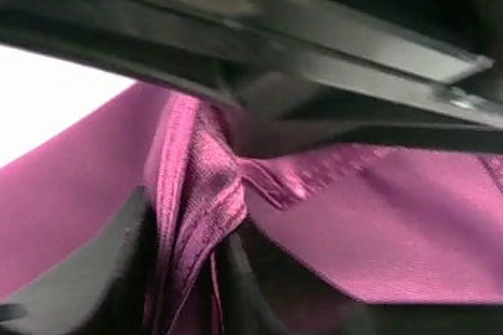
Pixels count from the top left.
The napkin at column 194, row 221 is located 2.2 centimetres from the end effector's fingertips.
